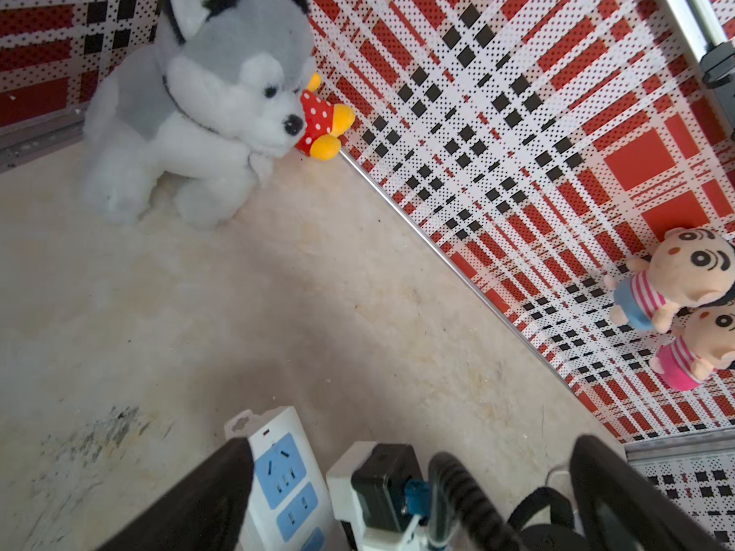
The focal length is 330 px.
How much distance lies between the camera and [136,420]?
291 millimetres

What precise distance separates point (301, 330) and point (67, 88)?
332mm

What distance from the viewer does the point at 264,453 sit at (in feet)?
0.82

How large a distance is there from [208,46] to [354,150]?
0.41m

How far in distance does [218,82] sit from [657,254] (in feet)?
1.99

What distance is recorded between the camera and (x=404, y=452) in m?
0.20

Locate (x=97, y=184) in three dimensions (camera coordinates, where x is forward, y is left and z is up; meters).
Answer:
(0.312, 0.223, 0.072)

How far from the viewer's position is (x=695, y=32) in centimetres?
32.1

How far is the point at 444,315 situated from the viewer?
0.57 m

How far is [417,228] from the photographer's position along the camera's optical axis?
64.7 centimetres

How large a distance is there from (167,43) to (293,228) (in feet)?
0.77

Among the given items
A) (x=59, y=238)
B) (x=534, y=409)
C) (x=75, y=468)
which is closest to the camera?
(x=75, y=468)

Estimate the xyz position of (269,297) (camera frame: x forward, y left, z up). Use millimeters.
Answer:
(398, 107, -22)

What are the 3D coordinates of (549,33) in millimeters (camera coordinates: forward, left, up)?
(403, -238, 298)

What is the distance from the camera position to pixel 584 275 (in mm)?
611

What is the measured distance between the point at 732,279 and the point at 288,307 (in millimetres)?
580

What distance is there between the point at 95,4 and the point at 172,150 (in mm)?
161

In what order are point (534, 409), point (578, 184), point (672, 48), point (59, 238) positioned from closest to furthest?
1. point (59, 238)
2. point (672, 48)
3. point (578, 184)
4. point (534, 409)

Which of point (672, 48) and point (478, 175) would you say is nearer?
point (672, 48)

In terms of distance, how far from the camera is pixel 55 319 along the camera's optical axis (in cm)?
29.0

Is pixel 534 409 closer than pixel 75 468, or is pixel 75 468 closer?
pixel 75 468

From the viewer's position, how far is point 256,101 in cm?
26.3

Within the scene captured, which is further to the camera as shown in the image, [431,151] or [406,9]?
[431,151]
